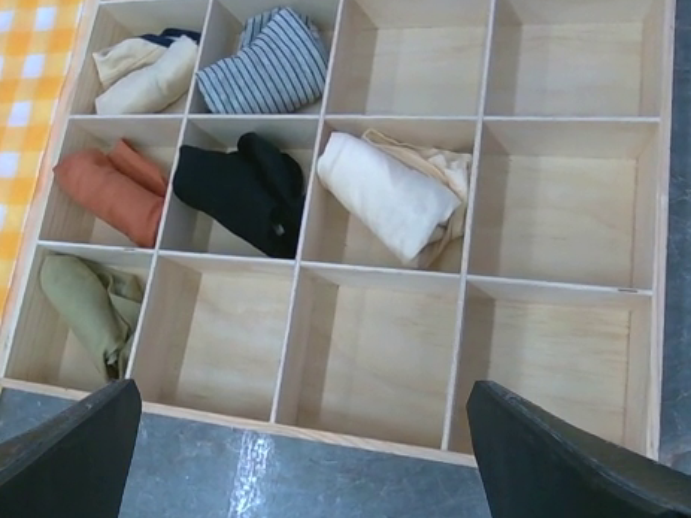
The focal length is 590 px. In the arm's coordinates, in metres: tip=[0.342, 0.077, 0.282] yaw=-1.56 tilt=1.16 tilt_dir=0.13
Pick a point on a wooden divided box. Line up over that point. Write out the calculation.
Wooden divided box: pixel (517, 58)
Going straight down, the gripper lands at: (400, 439)
Gap right in the image ≈ 0.097 m
Gap up in the image ≈ 0.279 m
Image right, in the arm's axes = (cos(yaw), sin(yaw)) = (cos(-1.56), sin(-1.56)) = (0.011, -1.000)
Image up, in the arm's axes = (-sin(yaw), cos(yaw)) = (1.000, 0.011)
Move = gap right × image right + gap up × image up = 0.097 × (0.011, -1.000) + 0.279 × (1.000, 0.011) = (0.280, -0.094) m
New position = tip + move = (0.342, 0.077) + (0.280, -0.094) = (0.622, -0.017) m
Length of the move = √(0.280² + (-0.094)²) = 0.295 m
Lined up already (within 0.02 m)? 0.295 ≥ 0.02, so no
